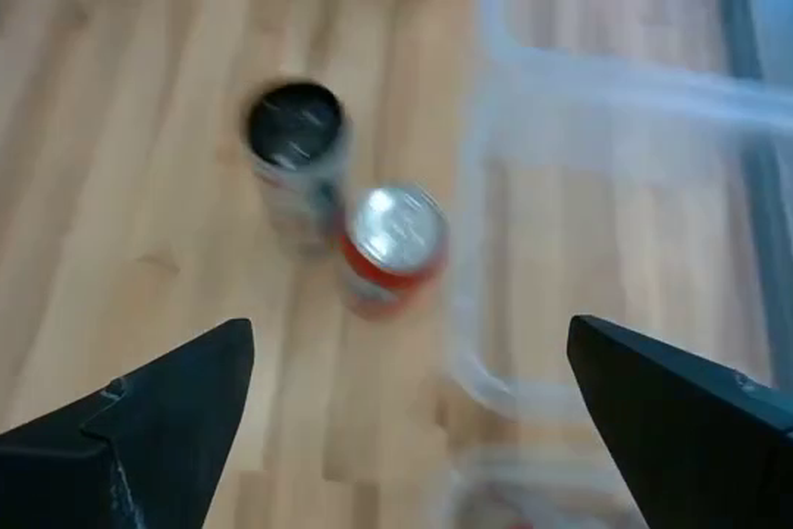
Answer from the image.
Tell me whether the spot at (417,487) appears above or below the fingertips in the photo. In the photo, the spot at (417,487) is below the fingertips.
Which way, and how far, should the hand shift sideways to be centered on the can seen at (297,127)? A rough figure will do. Looks like 5 cm left.
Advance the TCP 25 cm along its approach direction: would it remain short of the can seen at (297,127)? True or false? False
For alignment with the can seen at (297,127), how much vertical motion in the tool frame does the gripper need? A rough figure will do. The can seen at (297,127) is 4 cm up.
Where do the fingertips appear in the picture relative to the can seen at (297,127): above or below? In the picture, the fingertips are below the can seen at (297,127).
